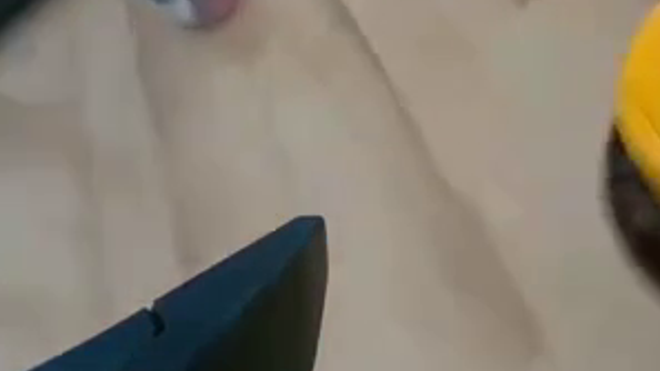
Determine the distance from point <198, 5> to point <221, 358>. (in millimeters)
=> 389
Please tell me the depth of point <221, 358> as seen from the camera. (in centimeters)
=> 7.3
